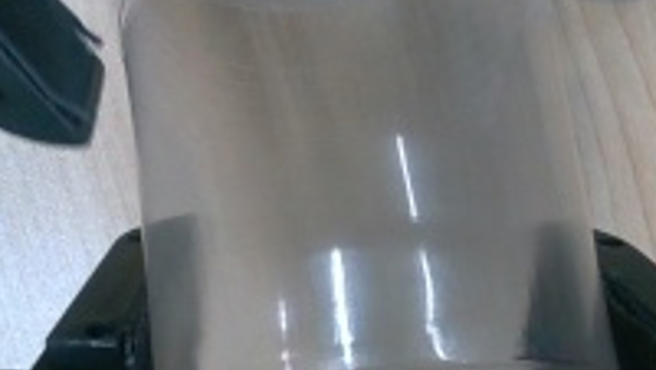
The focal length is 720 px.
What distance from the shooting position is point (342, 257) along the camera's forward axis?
0.064 meters

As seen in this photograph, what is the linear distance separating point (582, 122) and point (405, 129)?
0.169 meters

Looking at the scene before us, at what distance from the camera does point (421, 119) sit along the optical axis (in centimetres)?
6.9

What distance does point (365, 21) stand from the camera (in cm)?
7.1

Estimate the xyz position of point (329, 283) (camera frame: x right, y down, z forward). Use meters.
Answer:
(0.000, 0.009, 0.064)

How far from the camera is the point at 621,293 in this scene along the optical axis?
8.2 cm

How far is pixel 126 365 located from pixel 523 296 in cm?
3.9

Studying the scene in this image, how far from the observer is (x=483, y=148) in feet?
0.233

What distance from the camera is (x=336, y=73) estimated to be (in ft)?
0.226

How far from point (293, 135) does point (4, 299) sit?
0.541 feet

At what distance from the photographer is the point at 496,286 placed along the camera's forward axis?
67mm

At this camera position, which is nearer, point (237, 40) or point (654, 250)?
point (237, 40)

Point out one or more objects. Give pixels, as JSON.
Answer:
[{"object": "clear cup", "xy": [362, 227]}]

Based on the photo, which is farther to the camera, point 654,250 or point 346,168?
point 654,250

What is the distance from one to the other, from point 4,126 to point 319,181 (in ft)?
0.146

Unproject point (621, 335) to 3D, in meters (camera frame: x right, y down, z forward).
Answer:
(0.032, 0.017, 0.078)

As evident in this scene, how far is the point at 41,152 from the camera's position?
20.5cm
